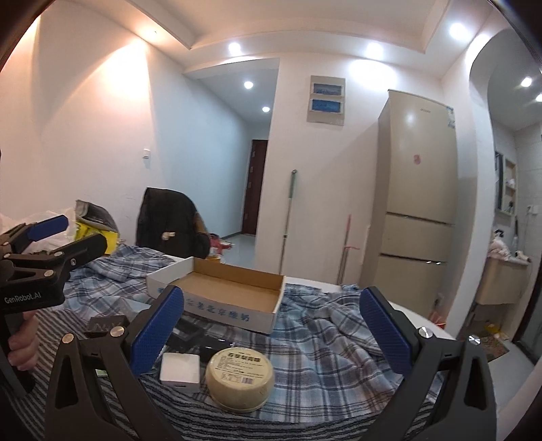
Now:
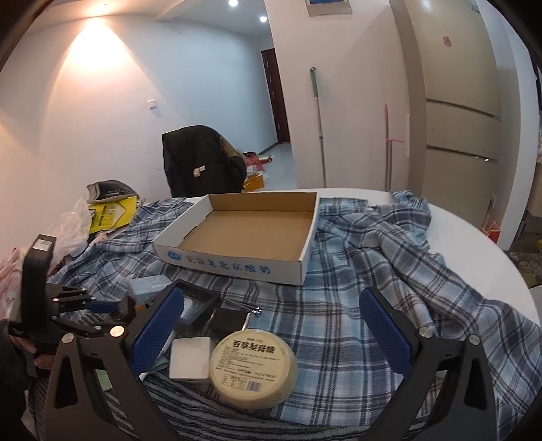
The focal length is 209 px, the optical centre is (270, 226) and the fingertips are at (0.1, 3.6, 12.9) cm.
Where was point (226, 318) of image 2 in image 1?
[213, 342]
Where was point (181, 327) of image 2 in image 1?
[172, 343]
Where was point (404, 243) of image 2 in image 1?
[348, 314]
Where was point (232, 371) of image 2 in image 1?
[229, 371]
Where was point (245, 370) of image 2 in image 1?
[239, 371]
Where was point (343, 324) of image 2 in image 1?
[302, 360]
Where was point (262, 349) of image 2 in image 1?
[250, 359]
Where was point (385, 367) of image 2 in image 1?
[337, 390]
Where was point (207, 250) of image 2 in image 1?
[198, 293]
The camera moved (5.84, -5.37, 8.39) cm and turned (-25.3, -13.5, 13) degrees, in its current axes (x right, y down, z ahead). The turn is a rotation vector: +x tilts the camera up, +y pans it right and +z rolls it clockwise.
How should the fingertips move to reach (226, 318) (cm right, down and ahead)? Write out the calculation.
In image 1: (213, 342)
Lens distortion: too large to triangulate
Depth by eye ≈ 19.5 cm
Right of the camera ≈ -4.5 cm
Down from the camera ≈ 9.3 cm
From the fingertips = (right, down, depth) - fingertips = (-4.5, 9.3, 19.5) - (0.1, 3.6, 12.9) = (-4.6, 5.7, 6.6) cm
Between the fingers? no
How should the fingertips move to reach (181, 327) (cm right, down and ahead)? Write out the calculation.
In image 1: (172, 343)
Lens distortion: too large to triangulate
Depth by eye ≈ 18.5 cm
Right of the camera ≈ -9.2 cm
Down from the camera ≈ 10.5 cm
From the fingertips = (right, down, depth) - fingertips = (-9.2, 10.5, 18.5) - (0.1, 3.6, 12.9) = (-9.3, 6.9, 5.6) cm
Between the fingers? no
